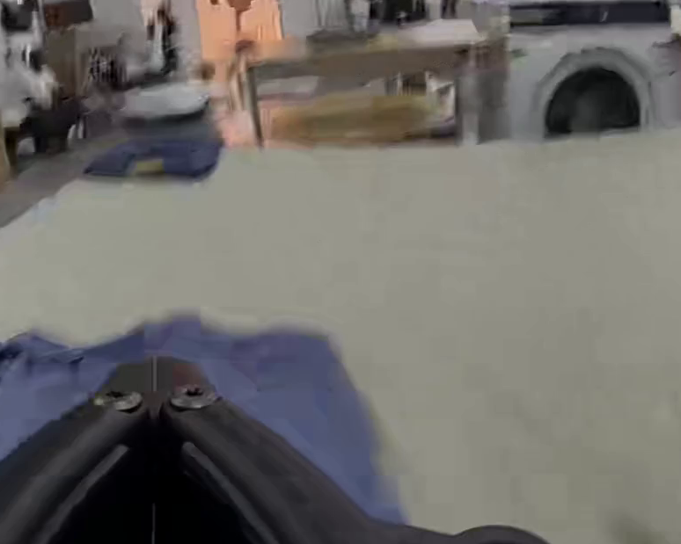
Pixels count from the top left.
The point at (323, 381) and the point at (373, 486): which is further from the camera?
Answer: As for the point at (323, 381) and the point at (373, 486), the farther away is the point at (323, 381).
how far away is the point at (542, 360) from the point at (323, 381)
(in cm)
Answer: The distance separating the point at (323, 381) and the point at (542, 360) is roughly 21.5 cm.
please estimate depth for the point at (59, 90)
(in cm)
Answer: The camera is separated from the point at (59, 90) by 311.5 cm.
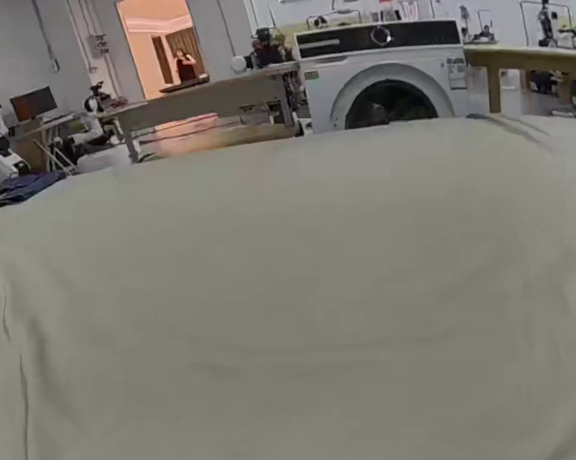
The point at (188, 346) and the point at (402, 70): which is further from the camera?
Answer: As for the point at (188, 346) and the point at (402, 70), the farther away is the point at (402, 70).
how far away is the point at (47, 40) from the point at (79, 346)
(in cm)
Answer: The distance separating the point at (79, 346) and the point at (47, 40) is roughly 652.8 cm.
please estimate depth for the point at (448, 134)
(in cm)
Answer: The camera is separated from the point at (448, 134) by 84.1 cm.
